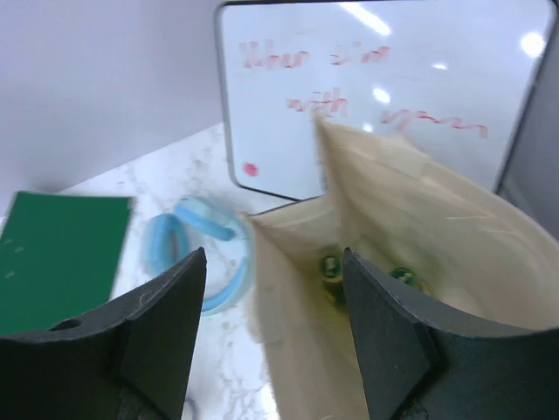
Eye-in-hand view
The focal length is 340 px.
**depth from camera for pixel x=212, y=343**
roughly 56.6 cm

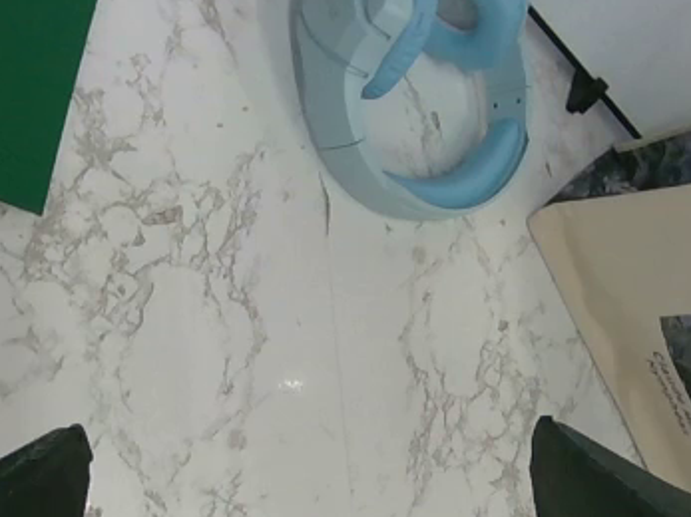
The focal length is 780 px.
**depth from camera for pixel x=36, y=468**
roughly 11.8 cm

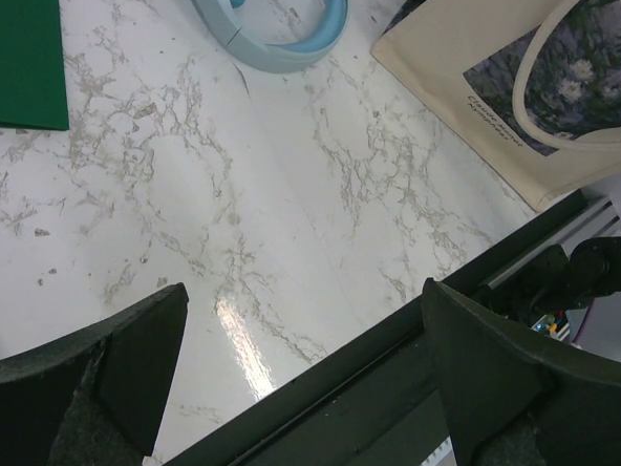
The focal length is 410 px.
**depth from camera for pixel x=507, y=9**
roughly 44.0 cm

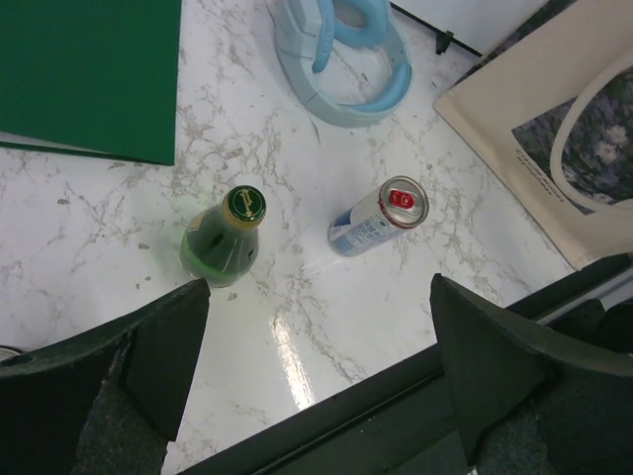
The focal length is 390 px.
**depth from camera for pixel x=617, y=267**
roughly 68.1 cm

